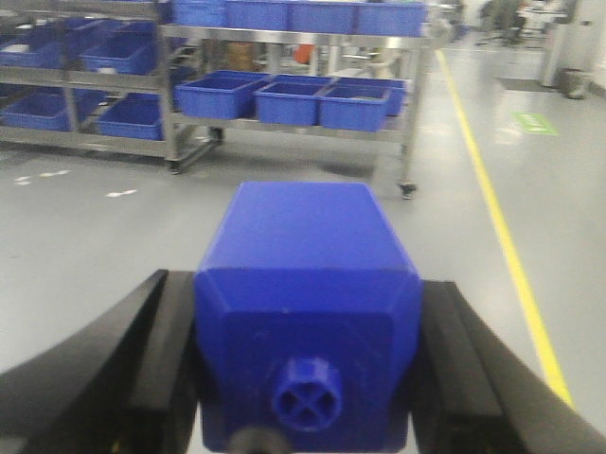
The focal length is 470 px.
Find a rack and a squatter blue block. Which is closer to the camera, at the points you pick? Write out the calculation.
Rack: at (401, 130), depth ≈ 253.6 cm
Squatter blue block: at (308, 283), depth ≈ 8.8 cm
Depths: 8.8 < 253.6
Closer: squatter blue block
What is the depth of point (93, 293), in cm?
169.9
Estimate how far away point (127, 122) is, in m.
2.976
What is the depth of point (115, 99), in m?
3.106
